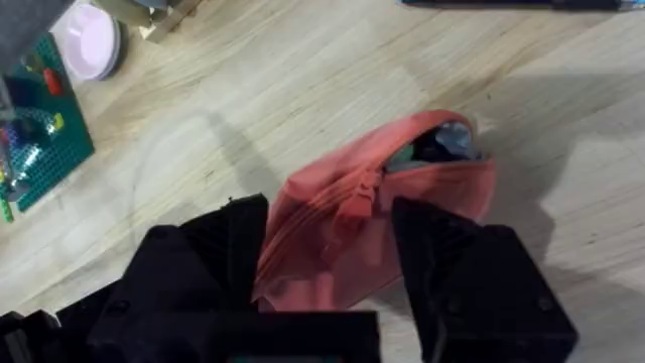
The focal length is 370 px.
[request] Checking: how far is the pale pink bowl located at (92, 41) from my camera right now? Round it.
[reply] Close to 39 centimeters.
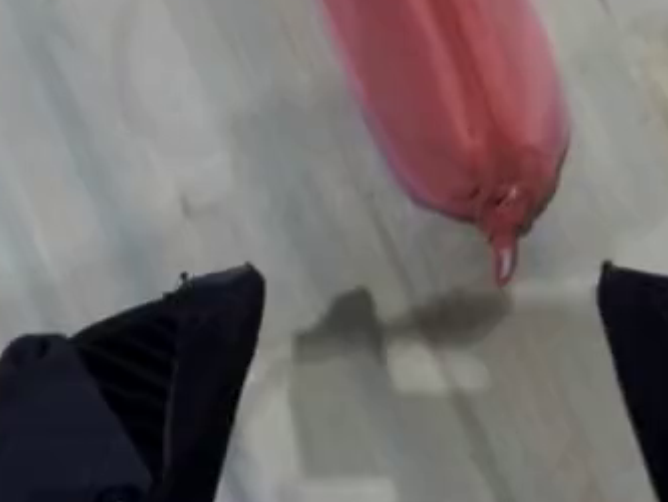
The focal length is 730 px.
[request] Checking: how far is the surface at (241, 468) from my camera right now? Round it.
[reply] Close to 34 centimeters.
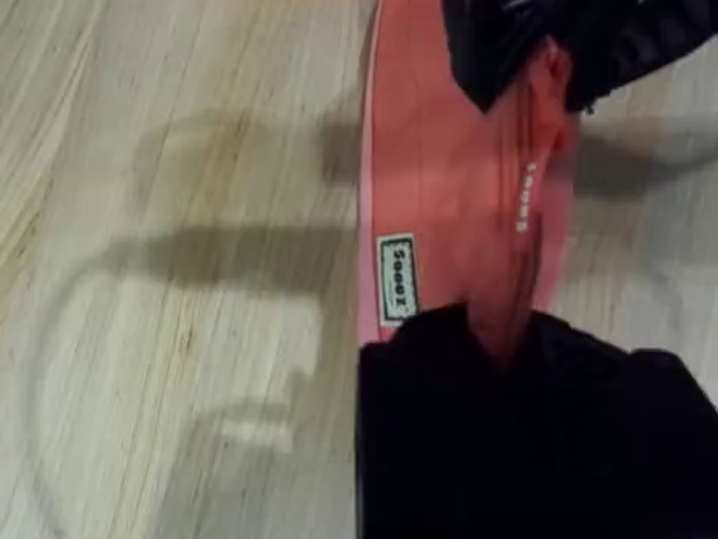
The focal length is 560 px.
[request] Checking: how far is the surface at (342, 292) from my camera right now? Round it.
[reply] Close to 26 centimeters.
